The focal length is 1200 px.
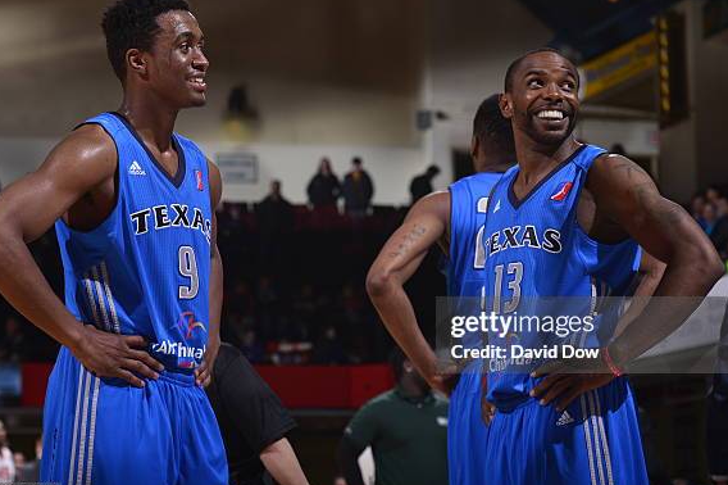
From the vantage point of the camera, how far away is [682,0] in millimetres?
21890

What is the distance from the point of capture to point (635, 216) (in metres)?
3.41

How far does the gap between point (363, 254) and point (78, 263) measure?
13.3 m

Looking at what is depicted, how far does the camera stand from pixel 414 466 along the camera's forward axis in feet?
23.0

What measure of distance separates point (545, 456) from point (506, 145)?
167cm

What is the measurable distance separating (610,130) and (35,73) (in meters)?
11.0

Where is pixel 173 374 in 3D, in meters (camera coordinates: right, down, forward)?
(-0.55, 0.38, 3.44)

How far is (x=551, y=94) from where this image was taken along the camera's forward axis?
12.2 ft

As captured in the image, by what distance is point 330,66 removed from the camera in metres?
22.5

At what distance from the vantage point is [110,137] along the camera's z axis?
3.41m

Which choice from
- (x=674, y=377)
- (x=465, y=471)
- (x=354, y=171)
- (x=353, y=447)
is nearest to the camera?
(x=465, y=471)

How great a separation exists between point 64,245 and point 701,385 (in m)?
13.6

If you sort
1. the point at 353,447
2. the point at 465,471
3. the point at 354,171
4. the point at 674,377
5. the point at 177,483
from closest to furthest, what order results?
the point at 177,483, the point at 465,471, the point at 353,447, the point at 674,377, the point at 354,171

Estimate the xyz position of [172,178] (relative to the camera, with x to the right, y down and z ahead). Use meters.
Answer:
(-0.56, -0.19, 3.53)

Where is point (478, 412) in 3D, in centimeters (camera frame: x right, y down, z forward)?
(42, 62, 434)

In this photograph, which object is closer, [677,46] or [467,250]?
[467,250]

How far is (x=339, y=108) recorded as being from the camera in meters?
22.5

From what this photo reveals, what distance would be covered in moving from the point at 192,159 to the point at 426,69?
64.0ft

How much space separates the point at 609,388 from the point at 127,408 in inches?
56.2

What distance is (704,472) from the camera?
50.3 ft

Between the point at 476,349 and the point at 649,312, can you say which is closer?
the point at 649,312

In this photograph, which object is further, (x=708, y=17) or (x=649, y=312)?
(x=708, y=17)

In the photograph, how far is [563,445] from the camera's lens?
356 cm
